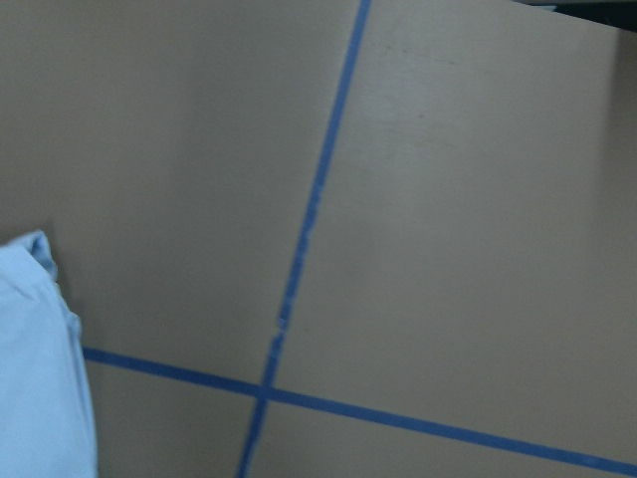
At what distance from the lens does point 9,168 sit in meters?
0.39

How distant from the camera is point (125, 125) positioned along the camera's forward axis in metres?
0.40

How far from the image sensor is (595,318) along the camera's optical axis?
407mm

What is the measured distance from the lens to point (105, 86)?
1.333ft

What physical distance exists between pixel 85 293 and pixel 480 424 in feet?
1.14

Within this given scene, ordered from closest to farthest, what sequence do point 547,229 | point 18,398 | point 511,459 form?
point 18,398 → point 511,459 → point 547,229

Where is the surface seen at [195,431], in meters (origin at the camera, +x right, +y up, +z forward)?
(-0.101, -0.157, 0.372)

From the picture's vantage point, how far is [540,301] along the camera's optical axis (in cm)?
40.6

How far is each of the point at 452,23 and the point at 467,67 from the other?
0.04 meters

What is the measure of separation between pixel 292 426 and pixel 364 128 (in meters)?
0.26

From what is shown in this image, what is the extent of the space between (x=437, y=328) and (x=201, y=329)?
20.0 cm

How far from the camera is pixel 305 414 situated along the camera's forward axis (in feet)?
1.25

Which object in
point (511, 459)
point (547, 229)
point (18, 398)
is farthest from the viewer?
point (547, 229)

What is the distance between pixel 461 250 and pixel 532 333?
94 mm

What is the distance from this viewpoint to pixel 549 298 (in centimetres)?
40.7

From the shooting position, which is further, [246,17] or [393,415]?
[246,17]

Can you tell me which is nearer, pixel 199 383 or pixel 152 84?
pixel 199 383

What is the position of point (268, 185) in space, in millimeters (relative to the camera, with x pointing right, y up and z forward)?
(-45, 45, 404)

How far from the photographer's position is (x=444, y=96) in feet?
1.40

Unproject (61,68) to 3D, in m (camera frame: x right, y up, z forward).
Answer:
(-0.229, 0.150, 0.406)

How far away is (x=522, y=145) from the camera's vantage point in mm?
424

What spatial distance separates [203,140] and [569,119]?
13.33 inches

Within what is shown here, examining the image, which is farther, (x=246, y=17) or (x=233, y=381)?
(x=246, y=17)
